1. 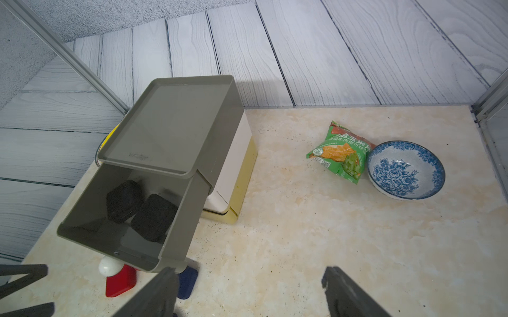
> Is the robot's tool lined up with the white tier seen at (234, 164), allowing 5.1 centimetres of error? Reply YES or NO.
NO
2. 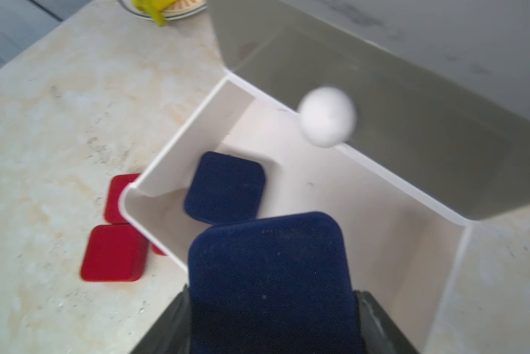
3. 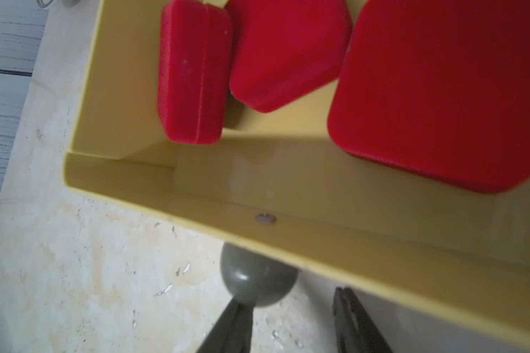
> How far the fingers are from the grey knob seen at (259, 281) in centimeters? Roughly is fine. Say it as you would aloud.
Three centimetres
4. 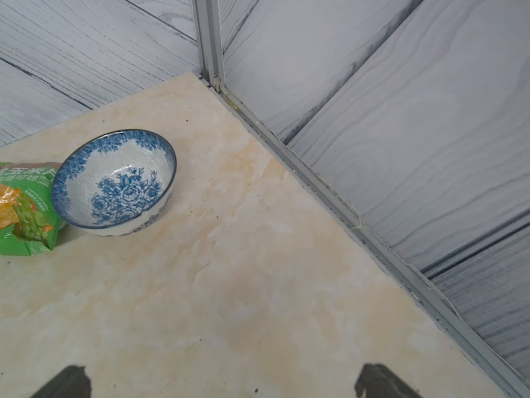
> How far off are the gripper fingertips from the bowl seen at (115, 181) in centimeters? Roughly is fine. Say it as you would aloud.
Twenty-six centimetres
